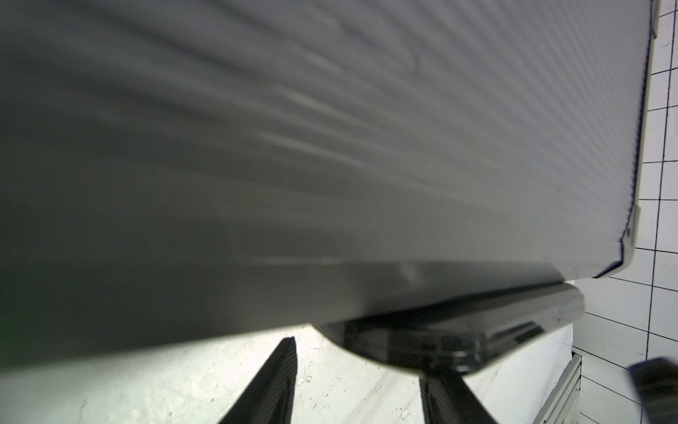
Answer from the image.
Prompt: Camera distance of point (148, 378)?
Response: about 3.8 inches

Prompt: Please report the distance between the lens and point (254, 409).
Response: about 2.4 inches

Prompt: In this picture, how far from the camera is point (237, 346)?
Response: about 4.5 inches

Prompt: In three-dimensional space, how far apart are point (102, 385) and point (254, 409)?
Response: about 2.9 inches

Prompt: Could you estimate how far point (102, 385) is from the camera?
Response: about 3.5 inches

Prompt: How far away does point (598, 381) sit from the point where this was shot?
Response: about 18.9 inches

